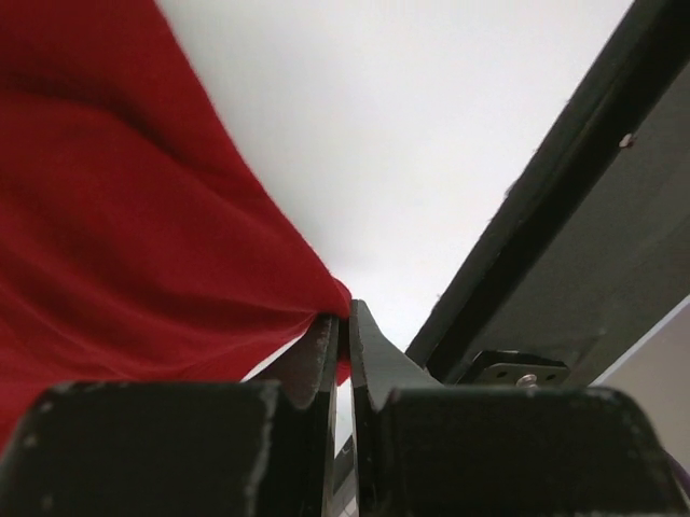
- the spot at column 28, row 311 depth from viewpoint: 16 cm.
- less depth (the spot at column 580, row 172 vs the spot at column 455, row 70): The spot at column 455, row 70.
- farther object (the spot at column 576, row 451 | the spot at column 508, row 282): The spot at column 508, row 282.
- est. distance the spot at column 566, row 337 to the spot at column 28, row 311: 27 cm.
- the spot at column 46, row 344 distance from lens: 17 cm.
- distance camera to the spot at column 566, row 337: 26 cm.
